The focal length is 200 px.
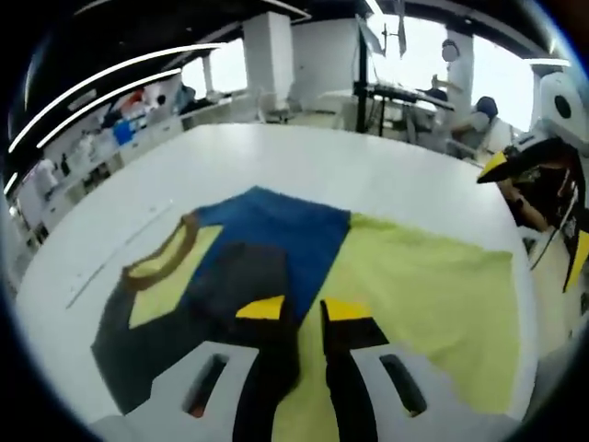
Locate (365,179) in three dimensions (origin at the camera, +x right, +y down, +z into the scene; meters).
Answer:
(0.100, -0.060, 0.293)

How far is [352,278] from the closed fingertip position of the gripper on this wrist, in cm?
6.0

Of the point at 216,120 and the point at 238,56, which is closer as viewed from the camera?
the point at 216,120

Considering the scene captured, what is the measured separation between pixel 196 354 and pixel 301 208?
19.4 centimetres

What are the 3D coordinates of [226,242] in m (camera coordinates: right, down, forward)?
(-0.081, 0.028, 0.200)

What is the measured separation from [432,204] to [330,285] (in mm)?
194

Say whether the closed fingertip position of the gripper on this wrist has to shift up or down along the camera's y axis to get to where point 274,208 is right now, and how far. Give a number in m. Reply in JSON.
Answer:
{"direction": "up", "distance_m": 0.061}

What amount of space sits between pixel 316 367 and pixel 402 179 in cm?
29.5

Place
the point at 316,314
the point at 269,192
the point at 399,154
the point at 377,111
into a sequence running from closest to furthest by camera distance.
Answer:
the point at 316,314 → the point at 269,192 → the point at 399,154 → the point at 377,111

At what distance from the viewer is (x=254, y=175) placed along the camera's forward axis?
32.4cm

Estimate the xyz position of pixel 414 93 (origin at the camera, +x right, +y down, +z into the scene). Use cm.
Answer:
(32.5, -35.7, 41.3)

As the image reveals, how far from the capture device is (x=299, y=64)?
3.655 metres

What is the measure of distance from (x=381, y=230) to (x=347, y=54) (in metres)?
4.700

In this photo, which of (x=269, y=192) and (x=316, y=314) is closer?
(x=316, y=314)

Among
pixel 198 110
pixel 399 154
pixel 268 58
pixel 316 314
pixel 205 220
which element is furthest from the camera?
pixel 268 58

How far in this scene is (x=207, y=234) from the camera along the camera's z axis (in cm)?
21.1

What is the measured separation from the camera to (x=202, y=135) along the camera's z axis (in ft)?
2.036

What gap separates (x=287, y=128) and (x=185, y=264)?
509 millimetres

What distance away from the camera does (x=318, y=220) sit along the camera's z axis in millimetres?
215

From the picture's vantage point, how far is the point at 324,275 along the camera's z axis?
0.166m

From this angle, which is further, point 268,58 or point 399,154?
point 268,58

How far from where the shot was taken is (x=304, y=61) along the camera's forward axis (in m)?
3.556

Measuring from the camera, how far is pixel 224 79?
3.995 metres

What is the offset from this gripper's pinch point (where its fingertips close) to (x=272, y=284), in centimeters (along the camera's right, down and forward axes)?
(-2.2, 0.6, 3.3)

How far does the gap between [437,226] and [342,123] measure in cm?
195.1

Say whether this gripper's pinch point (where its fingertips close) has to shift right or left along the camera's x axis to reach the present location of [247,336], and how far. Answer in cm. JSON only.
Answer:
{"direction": "left", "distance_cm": 2.2}

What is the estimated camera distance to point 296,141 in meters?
0.452
